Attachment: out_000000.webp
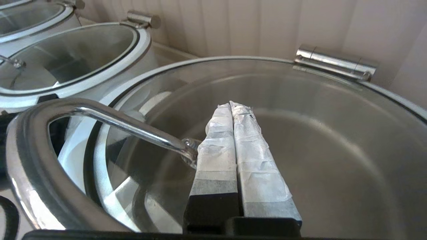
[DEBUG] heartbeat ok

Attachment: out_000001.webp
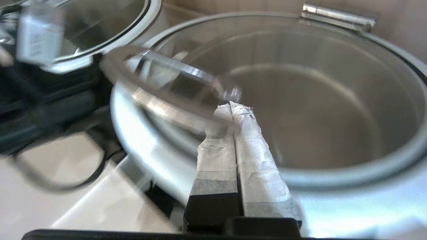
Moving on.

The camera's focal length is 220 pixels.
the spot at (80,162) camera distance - 40.4cm
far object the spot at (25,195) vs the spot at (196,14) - the spot at (196,14)
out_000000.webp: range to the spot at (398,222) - 21.6cm
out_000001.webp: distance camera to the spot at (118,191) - 35.6cm
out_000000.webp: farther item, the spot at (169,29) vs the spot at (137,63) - the spot at (169,29)
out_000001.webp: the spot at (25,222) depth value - 35.3cm
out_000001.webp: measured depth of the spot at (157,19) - 45.4cm
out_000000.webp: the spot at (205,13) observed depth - 51.3cm
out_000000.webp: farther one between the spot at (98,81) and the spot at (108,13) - the spot at (108,13)
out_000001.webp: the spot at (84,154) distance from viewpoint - 41.3cm
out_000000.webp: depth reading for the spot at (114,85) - 39.2cm
